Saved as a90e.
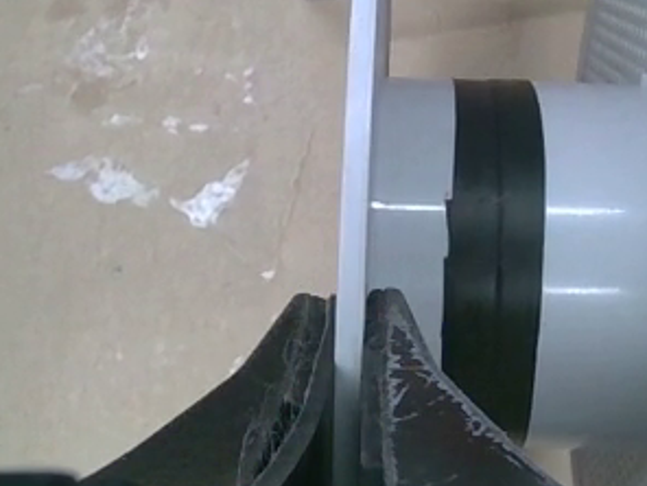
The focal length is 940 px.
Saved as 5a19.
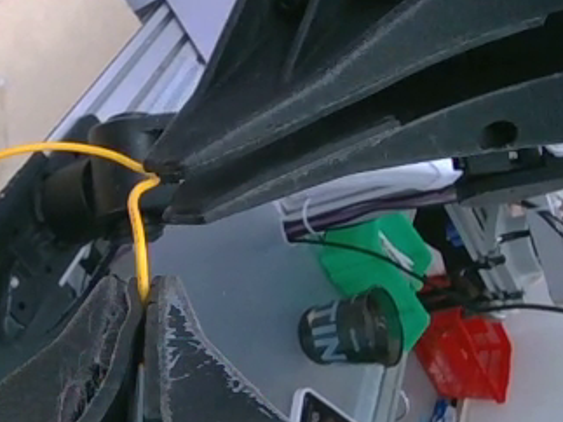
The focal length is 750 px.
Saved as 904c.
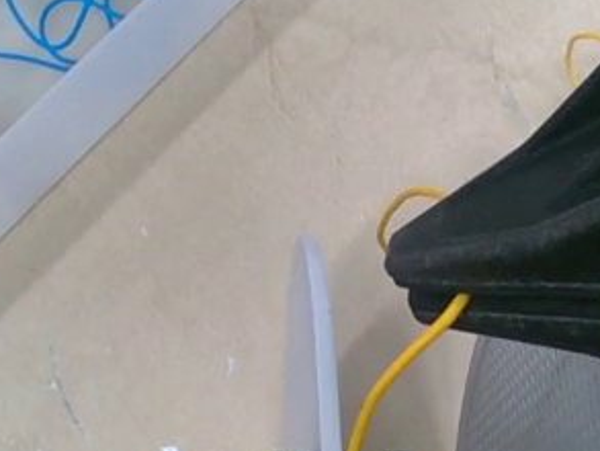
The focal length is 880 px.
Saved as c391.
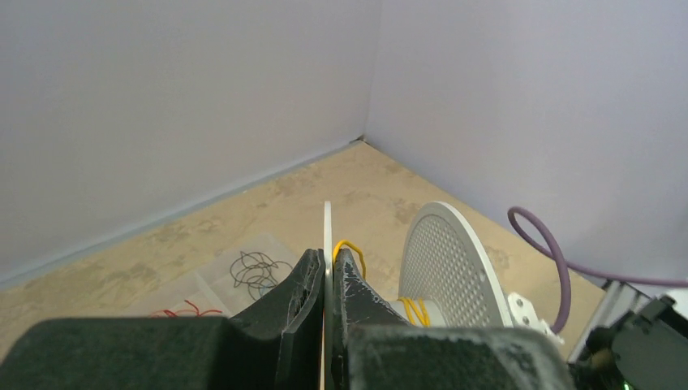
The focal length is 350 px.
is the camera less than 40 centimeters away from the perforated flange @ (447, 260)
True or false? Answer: true
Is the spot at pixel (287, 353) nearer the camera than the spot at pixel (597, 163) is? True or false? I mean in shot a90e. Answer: true
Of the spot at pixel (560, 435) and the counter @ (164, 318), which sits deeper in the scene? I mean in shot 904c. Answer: the counter @ (164, 318)
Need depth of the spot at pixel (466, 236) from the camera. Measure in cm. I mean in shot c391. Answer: 15.4 centimeters
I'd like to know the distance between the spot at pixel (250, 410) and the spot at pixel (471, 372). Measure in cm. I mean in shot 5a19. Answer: 317.5 centimeters
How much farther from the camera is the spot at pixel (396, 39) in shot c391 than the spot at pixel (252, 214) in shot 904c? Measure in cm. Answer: 55.1 centimeters
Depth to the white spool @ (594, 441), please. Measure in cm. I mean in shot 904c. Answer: 17.0 centimeters
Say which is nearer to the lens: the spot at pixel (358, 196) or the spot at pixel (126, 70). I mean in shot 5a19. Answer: the spot at pixel (126, 70)
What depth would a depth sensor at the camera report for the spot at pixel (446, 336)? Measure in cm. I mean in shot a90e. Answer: 16.5 centimeters
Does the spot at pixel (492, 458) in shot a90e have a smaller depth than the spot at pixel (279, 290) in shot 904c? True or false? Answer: true
